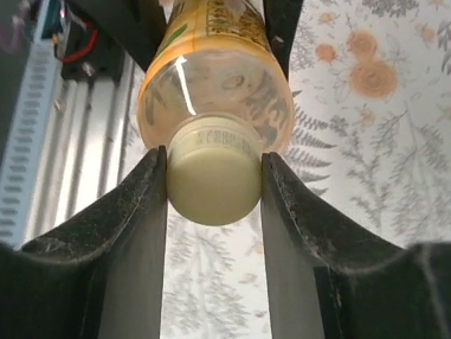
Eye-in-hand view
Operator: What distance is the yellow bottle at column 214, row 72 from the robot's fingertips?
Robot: 3.8 cm
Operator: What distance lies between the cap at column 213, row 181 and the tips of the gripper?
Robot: 3.5 cm
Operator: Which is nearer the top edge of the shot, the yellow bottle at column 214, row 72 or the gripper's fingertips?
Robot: the yellow bottle at column 214, row 72
